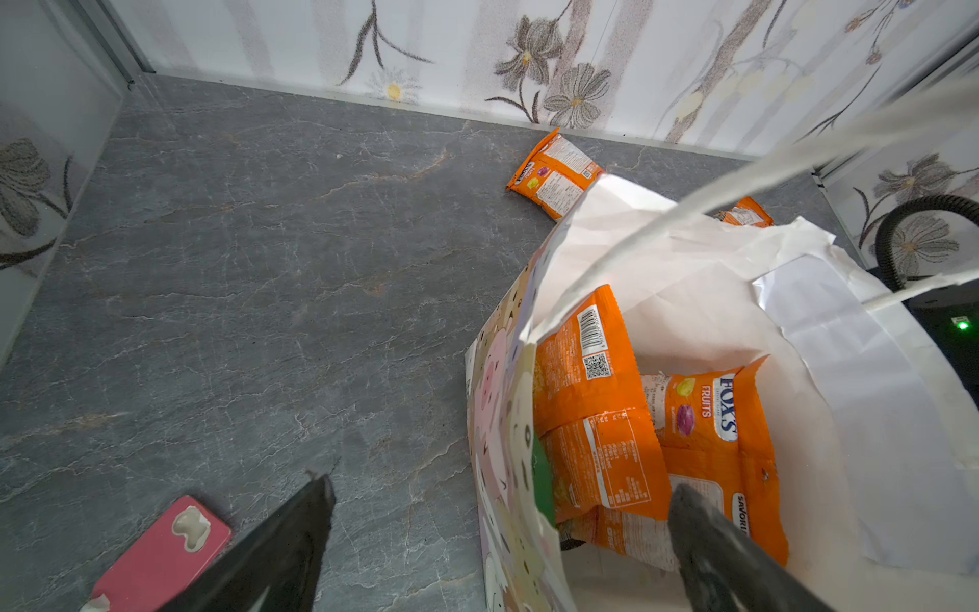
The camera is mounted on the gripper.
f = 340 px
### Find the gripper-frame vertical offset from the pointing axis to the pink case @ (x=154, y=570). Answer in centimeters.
Down 18.0 centimeters.

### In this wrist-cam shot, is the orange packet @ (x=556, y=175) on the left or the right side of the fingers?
Right.

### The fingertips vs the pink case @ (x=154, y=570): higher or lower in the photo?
Higher.

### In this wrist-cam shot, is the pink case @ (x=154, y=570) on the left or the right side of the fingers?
Left.

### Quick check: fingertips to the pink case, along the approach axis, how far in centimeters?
7.9 centimeters.

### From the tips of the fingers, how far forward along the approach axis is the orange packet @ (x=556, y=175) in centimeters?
42.8 centimeters.

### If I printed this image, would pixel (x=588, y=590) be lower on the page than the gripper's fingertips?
Yes.

